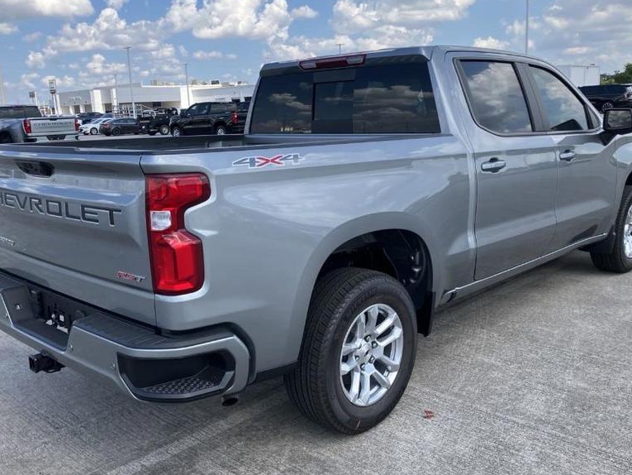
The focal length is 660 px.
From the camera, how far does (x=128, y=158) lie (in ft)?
8.30

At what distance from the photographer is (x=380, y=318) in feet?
11.0

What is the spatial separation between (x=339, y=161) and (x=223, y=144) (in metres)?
2.10

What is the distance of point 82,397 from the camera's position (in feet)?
12.6

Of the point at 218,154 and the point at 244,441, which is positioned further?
the point at 244,441

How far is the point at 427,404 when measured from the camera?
11.8 feet

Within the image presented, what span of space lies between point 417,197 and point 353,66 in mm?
1197

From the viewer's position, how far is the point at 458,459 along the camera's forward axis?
3.03m

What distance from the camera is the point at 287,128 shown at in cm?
470

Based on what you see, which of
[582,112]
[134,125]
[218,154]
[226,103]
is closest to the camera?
[218,154]

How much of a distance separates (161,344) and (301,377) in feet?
2.49

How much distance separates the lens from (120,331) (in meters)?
2.68

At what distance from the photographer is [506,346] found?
171 inches

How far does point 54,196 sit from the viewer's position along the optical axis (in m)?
2.93

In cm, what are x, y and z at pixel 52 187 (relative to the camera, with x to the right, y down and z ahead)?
(-118, -22, 296)

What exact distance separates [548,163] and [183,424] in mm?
2891

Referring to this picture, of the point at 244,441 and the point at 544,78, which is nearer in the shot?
the point at 244,441

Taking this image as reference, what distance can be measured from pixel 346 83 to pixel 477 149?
977 mm

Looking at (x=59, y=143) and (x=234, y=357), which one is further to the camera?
(x=59, y=143)

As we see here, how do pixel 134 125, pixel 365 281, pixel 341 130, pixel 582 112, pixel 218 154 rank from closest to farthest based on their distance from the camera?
pixel 218 154, pixel 365 281, pixel 341 130, pixel 582 112, pixel 134 125

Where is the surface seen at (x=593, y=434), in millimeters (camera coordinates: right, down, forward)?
(1345, 955, 3214)

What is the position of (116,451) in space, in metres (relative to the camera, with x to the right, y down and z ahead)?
(-0.98, 1.05, 3.23)

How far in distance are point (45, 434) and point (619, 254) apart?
4711 millimetres
